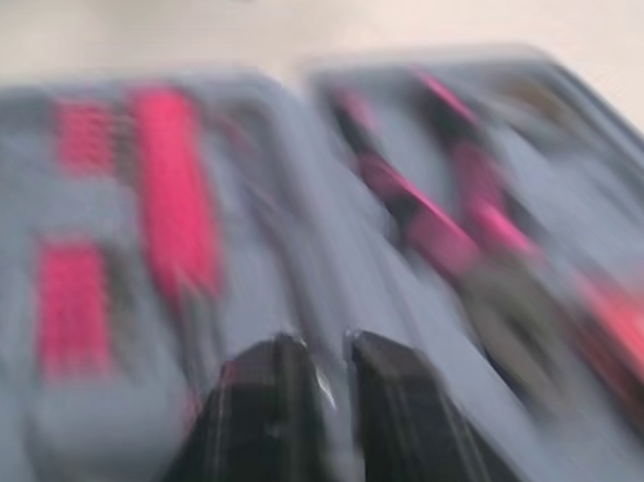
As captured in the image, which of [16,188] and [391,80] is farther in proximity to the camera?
[391,80]

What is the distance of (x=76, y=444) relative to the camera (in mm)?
125

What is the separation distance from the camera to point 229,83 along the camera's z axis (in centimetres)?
24.1

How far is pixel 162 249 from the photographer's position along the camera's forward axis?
17.0 cm

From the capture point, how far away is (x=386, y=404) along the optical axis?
73 millimetres

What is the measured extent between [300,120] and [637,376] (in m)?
0.14

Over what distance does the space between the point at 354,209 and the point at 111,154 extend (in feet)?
0.28

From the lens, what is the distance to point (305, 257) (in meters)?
0.17

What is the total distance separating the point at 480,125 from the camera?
23.5 cm

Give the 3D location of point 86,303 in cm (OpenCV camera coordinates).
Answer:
(-6.2, 1.6, 15.4)

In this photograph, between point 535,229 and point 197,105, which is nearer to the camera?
point 535,229

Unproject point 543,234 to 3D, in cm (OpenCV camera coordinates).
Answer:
(6.7, -0.2, 19.1)

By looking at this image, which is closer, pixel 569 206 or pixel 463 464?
pixel 463 464

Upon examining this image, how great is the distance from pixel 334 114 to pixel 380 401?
0.558ft

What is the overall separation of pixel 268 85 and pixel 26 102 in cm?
8.9

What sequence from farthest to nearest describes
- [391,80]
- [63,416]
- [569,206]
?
[391,80]
[569,206]
[63,416]

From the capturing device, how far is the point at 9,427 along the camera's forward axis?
0.13 metres

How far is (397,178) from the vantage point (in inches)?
8.08

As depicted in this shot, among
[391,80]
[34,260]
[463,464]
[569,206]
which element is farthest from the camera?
[391,80]

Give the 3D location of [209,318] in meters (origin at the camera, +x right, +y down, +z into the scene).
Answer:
(-0.029, 0.020, 0.153)

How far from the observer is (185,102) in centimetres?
22.6

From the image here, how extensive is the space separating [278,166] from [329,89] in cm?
5.6

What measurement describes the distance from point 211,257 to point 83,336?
41mm
